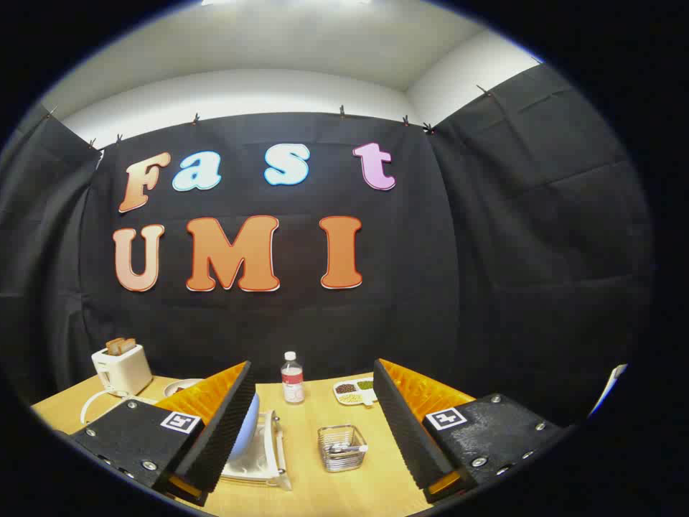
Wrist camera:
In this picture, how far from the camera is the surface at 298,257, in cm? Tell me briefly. 81 centimetres.
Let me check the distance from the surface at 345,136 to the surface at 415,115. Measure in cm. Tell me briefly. Straight line: 68 centimetres.
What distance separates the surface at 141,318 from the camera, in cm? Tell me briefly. The surface at 141,318 sits about 63 centimetres away.
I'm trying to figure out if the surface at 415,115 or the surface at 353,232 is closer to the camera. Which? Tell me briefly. I'd say the surface at 353,232.
